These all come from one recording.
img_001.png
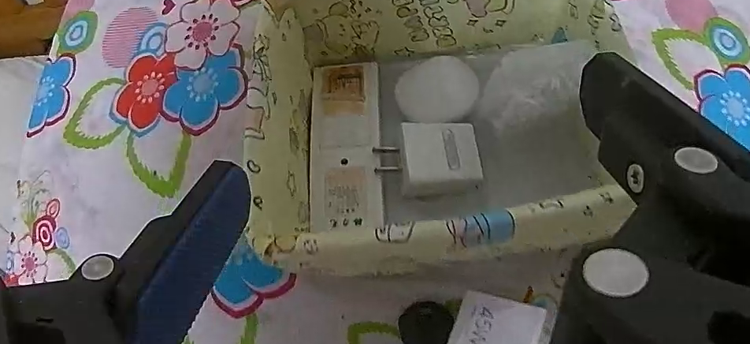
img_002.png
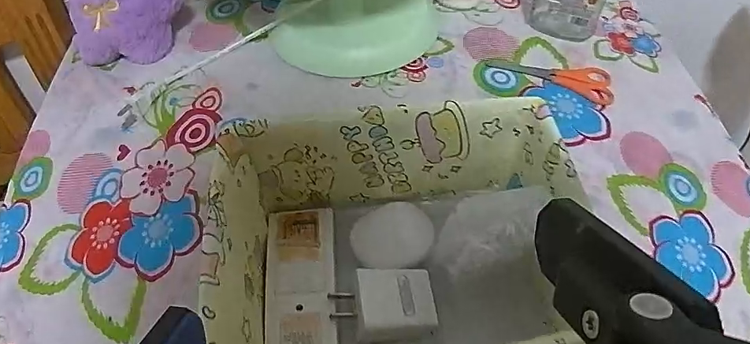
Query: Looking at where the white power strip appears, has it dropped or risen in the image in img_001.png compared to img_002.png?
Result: risen
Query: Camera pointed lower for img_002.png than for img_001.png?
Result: no
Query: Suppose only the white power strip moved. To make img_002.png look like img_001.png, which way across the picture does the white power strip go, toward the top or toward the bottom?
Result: toward the top
